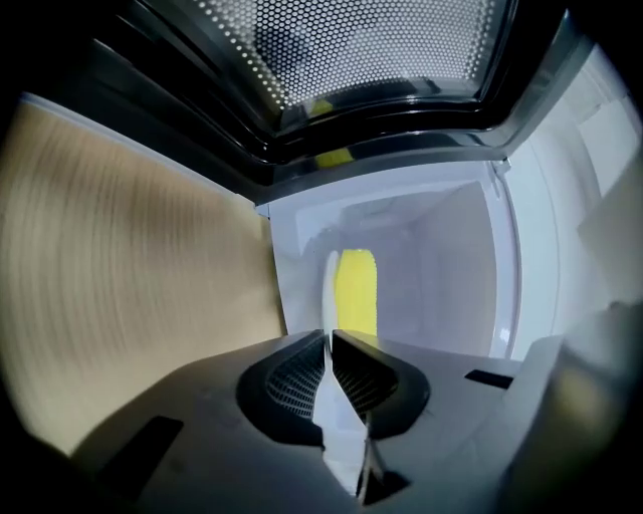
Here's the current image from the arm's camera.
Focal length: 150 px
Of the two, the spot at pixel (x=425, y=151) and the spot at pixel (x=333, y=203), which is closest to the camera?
Going with the spot at pixel (x=425, y=151).
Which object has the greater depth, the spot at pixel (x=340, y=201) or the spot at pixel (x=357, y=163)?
The spot at pixel (x=340, y=201), by depth.
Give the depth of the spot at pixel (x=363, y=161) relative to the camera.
Maybe 3.5 inches.
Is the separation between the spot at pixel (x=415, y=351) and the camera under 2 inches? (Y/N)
N.
